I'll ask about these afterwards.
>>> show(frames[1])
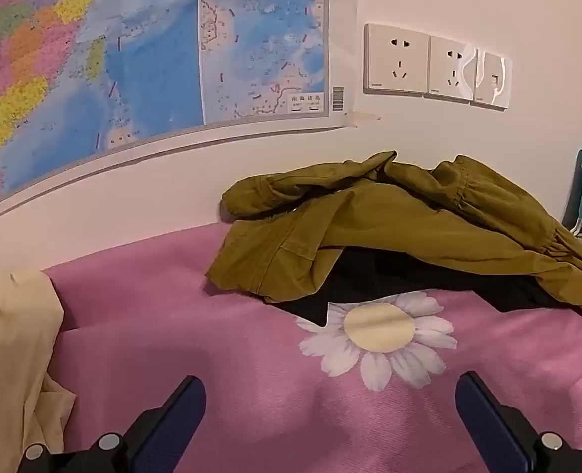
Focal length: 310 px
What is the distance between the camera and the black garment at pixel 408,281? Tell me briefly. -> 0.290 metres or so.
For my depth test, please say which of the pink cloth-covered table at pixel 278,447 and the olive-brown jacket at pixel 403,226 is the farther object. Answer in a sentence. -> The farther one is the olive-brown jacket.
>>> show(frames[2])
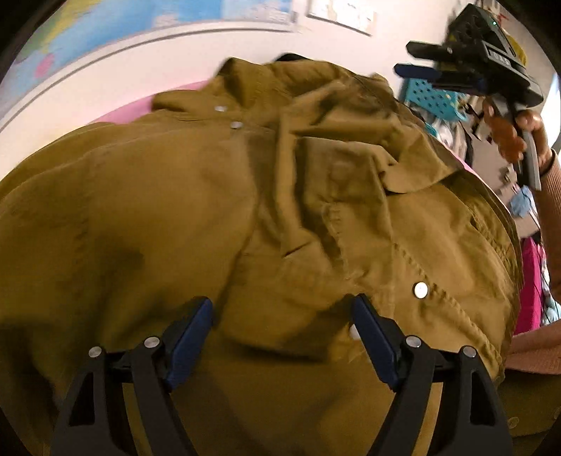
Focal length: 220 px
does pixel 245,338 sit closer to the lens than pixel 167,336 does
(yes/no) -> No.
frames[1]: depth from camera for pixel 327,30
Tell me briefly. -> Around 0.322 metres.
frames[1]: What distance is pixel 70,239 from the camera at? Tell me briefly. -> Somewhere near 0.350 metres.
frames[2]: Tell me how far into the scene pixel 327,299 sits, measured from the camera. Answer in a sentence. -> I'd say 0.120 metres.
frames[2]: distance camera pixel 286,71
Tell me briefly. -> Around 0.255 metres.
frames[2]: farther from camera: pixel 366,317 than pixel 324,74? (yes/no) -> No.
